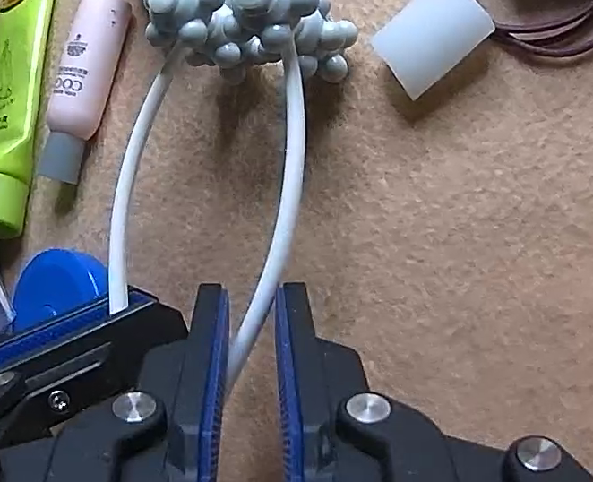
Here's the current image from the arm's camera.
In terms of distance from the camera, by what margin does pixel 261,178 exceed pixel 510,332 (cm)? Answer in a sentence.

Subtracting the depth of pixel 510,332 from that of pixel 261,178 gives 3.4cm.

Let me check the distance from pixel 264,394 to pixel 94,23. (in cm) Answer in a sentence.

The estimated distance from pixel 94,23 to pixel 264,394 is 13.7cm.

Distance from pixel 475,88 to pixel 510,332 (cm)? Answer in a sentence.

The segment joining pixel 510,332 and pixel 475,88 has a length of 6.2cm.

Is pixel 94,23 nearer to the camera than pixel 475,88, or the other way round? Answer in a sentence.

Of pixel 475,88 and pixel 94,23, the shallower in depth is pixel 475,88.

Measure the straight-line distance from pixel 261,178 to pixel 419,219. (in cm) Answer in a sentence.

The estimated distance from pixel 419,219 to pixel 261,178 is 4.8cm.

